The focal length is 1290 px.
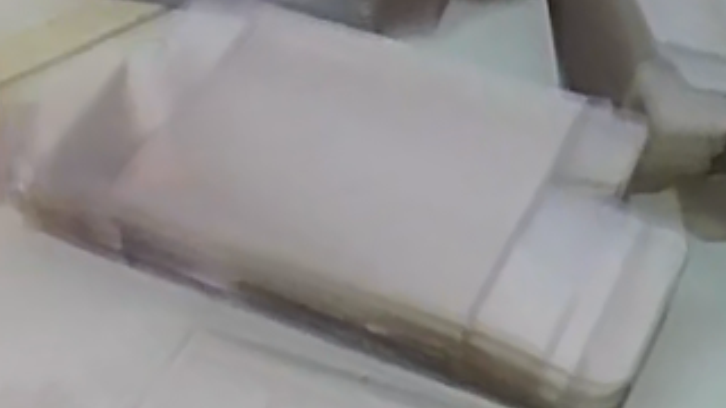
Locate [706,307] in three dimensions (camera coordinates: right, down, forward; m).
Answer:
(0.104, 0.031, 0.390)

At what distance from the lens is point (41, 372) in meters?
0.38

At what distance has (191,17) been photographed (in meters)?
0.44

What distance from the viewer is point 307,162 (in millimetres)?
388

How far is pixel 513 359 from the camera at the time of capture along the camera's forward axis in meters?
0.35

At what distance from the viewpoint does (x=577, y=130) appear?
38.2cm

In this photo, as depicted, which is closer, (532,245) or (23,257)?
(532,245)

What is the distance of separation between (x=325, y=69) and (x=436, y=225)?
0.08 meters

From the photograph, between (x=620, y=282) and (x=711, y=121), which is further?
(x=711, y=121)

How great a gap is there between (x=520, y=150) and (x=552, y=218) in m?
0.03

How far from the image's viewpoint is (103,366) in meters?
0.38

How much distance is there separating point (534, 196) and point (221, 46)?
121 millimetres

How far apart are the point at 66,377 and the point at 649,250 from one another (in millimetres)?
172

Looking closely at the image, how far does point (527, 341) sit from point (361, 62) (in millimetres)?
118

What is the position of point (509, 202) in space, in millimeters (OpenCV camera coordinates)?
(42, 0, 368)

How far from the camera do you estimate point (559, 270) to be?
35.4cm

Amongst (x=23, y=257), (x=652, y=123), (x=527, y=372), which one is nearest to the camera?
(x=527, y=372)

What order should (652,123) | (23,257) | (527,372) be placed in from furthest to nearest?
(23,257), (652,123), (527,372)

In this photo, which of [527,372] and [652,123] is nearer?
[527,372]

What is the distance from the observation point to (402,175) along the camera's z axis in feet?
1.25

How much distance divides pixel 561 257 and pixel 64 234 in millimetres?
161

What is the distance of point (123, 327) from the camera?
0.39 meters

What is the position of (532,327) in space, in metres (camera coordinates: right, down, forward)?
(0.045, 0.033, 0.345)
